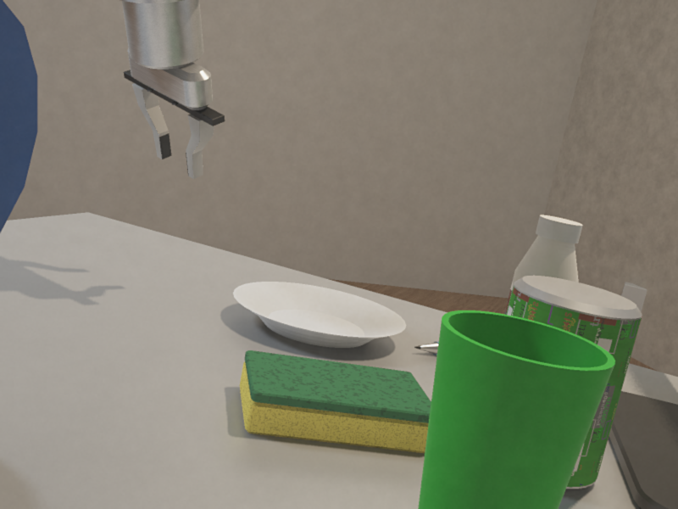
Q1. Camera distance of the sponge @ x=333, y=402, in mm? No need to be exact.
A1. 468

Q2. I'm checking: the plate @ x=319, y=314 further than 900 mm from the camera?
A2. Nope.

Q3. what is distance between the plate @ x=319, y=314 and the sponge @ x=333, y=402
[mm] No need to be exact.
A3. 261

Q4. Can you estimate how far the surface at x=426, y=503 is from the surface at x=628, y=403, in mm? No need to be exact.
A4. 334

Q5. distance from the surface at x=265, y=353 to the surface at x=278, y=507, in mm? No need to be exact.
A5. 150

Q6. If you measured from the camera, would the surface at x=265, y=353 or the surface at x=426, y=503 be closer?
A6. surface at x=426, y=503

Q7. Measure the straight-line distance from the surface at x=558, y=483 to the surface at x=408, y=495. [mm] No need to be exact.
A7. 114

